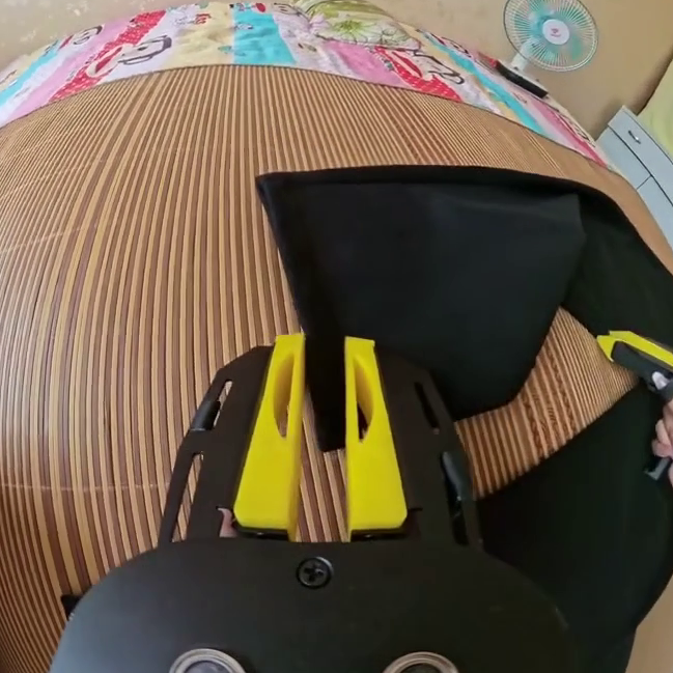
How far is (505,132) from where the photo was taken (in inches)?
19.96

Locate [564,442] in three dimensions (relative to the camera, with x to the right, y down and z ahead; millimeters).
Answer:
(233, 105, 233)

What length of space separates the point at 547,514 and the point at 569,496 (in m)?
0.038

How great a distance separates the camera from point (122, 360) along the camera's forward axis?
176 mm

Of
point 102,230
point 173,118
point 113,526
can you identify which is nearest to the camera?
point 113,526

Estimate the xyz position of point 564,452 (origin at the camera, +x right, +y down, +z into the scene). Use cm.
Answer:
(22.8, 11.3, 22.5)

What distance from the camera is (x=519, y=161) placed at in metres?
0.453

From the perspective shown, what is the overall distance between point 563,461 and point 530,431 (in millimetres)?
55

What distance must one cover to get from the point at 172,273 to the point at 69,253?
0.115 meters

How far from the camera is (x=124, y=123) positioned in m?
0.267

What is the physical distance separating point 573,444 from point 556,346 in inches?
4.30

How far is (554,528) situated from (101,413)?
1.273ft

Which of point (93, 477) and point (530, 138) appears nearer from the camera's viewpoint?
point (93, 477)

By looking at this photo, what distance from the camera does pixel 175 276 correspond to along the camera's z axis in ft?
0.691

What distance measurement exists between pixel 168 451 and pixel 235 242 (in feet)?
0.569

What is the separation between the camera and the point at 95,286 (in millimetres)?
189

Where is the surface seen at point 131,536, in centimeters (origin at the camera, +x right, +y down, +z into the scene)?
(-13.3, 13.0, 13.4)

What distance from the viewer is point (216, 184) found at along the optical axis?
25.6cm

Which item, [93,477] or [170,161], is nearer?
[93,477]

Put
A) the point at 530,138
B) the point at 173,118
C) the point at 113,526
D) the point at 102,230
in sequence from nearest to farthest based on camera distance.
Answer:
the point at 113,526 → the point at 102,230 → the point at 173,118 → the point at 530,138

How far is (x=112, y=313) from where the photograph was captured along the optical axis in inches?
7.31

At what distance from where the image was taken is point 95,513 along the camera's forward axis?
132 millimetres

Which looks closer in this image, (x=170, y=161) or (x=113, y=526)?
(x=113, y=526)
